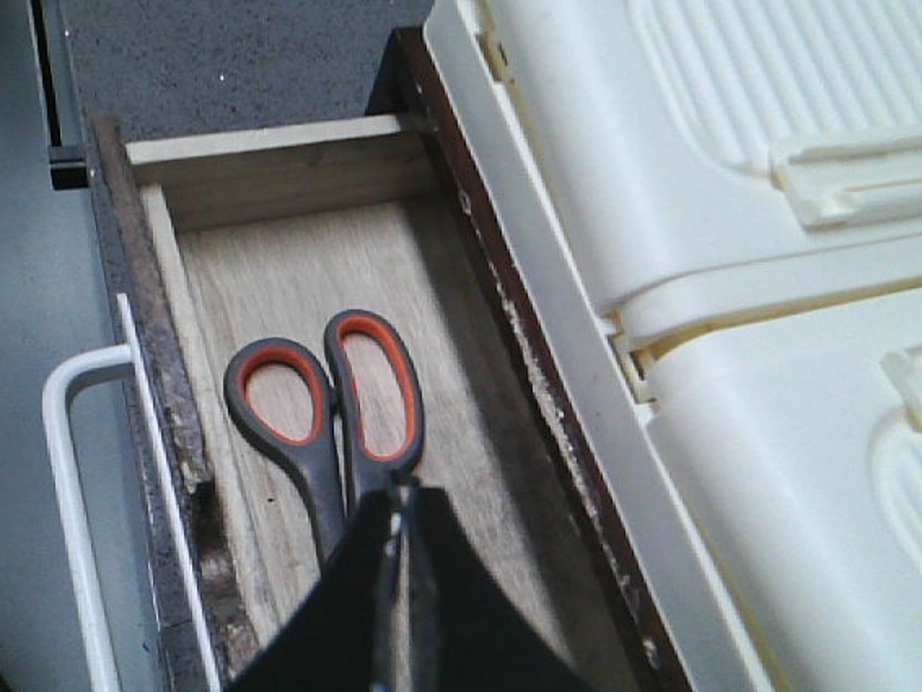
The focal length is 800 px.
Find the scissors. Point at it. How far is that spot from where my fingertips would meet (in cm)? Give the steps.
Where the fingertips would meet: at (411, 548), depth ≈ 11.7 cm
Scissors: at (308, 458), depth ≈ 29.6 cm
Forward = object depth - fingertip depth = 29.6 - 11.7 = 17.9 cm
Right of the fingertips ≈ -3.7 cm
Down from the fingertips ≈ 1.5 cm
Straight-line distance = √(forward² + right² + down²) = √(17.9² + (-3.7)² + 1.5²) = 18.3 cm
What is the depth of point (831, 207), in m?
0.223
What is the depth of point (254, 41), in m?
0.561
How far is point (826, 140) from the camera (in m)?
0.234
